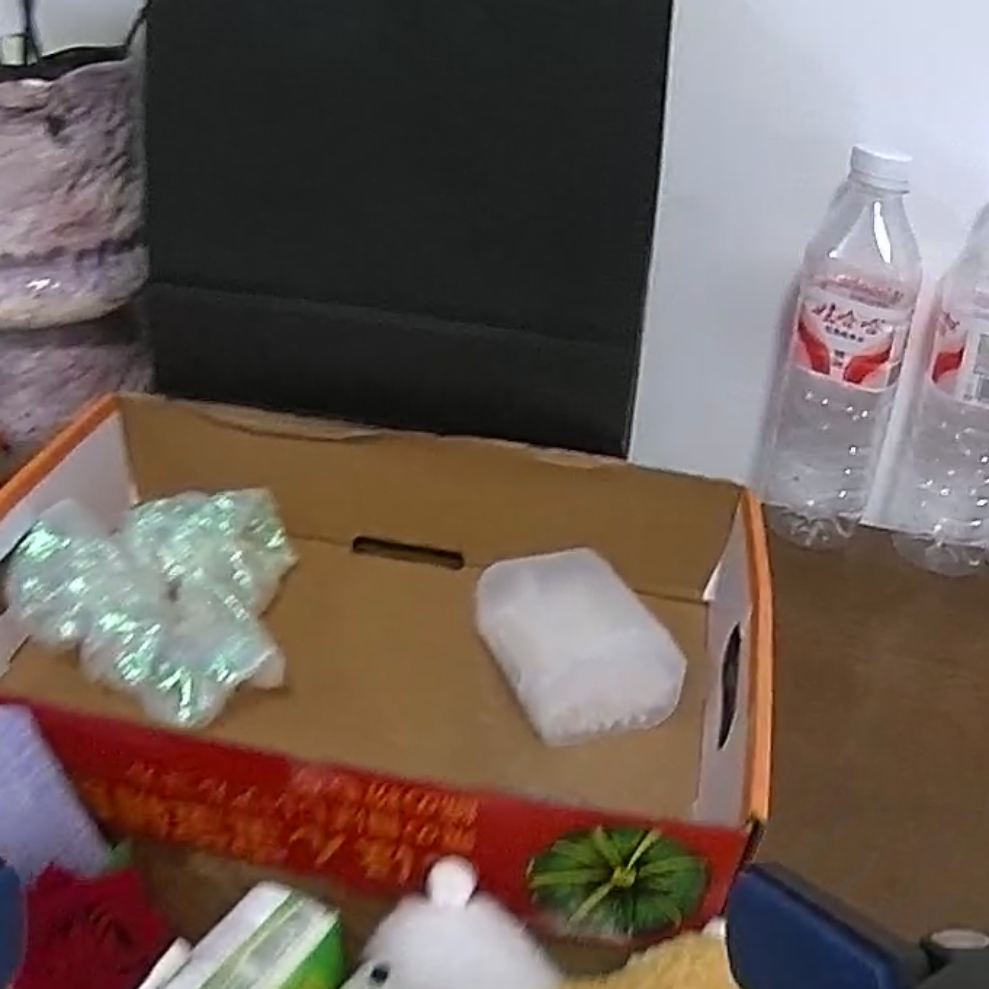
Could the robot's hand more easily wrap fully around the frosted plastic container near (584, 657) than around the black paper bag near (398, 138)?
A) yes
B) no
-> A
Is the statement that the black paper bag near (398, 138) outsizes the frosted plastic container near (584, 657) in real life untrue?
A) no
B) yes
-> A
